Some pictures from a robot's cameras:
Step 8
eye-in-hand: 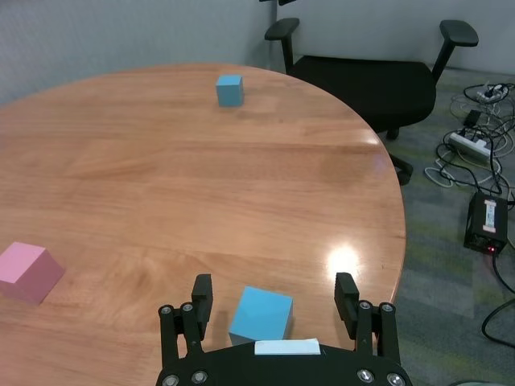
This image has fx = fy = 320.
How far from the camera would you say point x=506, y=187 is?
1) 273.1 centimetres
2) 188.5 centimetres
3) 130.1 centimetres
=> 3
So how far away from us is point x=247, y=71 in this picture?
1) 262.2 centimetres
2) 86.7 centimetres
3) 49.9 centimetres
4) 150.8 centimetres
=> 3
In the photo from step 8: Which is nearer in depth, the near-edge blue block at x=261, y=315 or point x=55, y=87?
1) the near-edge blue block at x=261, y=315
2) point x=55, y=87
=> 1
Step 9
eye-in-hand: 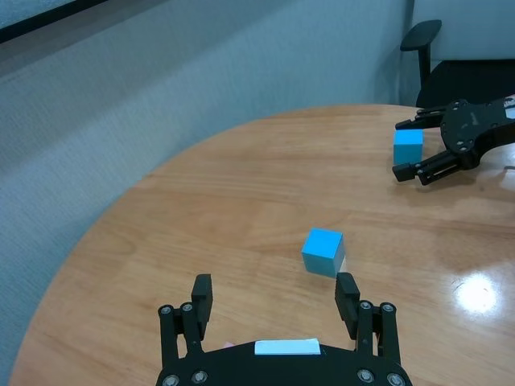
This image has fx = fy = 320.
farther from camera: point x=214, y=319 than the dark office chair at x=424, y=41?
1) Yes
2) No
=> 2
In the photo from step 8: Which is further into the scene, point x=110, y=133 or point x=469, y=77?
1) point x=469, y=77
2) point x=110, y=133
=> 1
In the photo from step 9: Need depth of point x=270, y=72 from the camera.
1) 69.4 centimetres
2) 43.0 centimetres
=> 1
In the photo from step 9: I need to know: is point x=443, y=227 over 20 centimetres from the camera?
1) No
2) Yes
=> 2
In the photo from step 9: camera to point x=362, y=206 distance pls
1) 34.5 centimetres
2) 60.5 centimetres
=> 1
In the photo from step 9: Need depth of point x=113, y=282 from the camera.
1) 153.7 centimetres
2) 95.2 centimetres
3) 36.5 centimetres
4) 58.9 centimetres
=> 3
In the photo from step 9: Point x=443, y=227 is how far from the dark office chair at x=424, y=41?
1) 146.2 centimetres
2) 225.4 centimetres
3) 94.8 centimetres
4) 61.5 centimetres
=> 3
